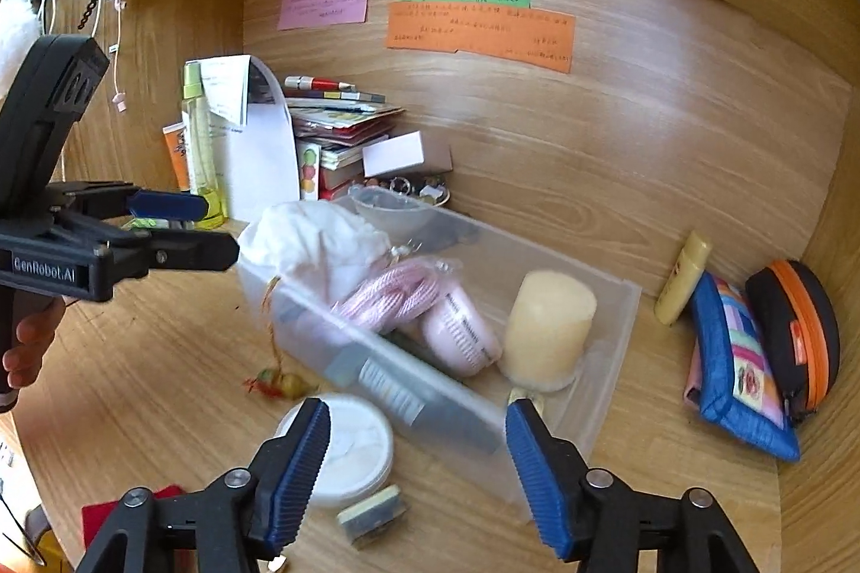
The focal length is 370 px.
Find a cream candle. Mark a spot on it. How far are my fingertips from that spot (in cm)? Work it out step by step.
Where the fingertips would meet: at (418, 417), depth ~ 12.9 cm
Cream candle: at (551, 317), depth ~ 21.3 cm
Ahead = object depth - fingertip depth = 21.3 - 12.9 = 8.4 cm
Right of the fingertips ~ 8.2 cm
Down from the fingertips ~ -3.6 cm
Total distance = sqrt(ahead**2 + right**2 + down**2) = sqrt(8.4**2 + 8.2**2 + (-3.6)**2) = 12.3 cm
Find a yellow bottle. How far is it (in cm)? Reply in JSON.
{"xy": [679, 288], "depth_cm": 29.3}
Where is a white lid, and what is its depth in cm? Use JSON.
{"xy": [357, 464], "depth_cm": 17.4}
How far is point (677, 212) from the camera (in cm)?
29.7
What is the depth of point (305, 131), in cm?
32.7
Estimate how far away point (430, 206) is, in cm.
30.6
